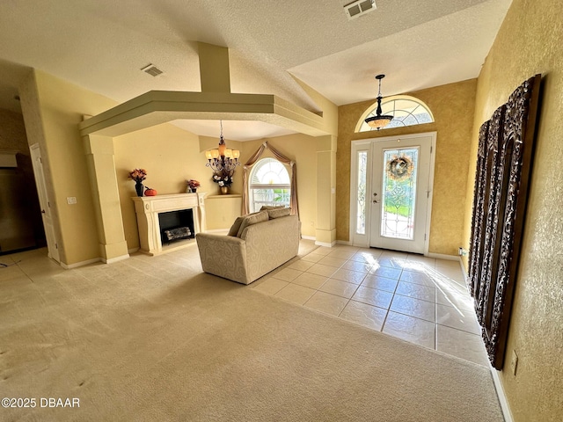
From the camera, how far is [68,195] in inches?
150

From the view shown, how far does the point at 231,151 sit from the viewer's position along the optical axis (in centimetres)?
438

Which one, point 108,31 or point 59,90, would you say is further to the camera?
point 59,90

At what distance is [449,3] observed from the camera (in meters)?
1.98

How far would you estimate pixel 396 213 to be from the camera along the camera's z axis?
13.8 ft

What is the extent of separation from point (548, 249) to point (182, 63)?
166 inches

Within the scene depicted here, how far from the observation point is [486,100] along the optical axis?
2.61 metres

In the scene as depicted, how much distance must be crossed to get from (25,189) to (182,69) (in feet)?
15.1

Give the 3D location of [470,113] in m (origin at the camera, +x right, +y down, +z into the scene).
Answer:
(2.88, -1.48, 3.41)

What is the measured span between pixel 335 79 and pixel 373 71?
544 millimetres

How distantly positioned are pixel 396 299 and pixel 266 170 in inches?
178

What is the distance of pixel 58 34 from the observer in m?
2.74

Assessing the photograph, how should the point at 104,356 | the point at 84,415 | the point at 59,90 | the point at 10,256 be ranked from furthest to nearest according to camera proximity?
the point at 10,256
the point at 59,90
the point at 104,356
the point at 84,415

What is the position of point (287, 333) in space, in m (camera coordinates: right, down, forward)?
(0.05, 1.16, 2.12)

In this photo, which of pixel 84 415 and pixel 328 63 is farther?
pixel 328 63

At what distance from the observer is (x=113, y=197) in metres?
4.15

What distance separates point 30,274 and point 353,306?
499cm

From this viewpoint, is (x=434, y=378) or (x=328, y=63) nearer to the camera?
(x=434, y=378)

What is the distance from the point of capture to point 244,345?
197 cm

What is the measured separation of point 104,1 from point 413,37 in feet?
10.7

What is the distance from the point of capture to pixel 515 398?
4.06 ft

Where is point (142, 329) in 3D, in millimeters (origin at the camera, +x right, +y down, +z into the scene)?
(-1382, 1180, 2227)

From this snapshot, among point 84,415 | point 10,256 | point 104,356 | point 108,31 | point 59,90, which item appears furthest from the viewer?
point 10,256
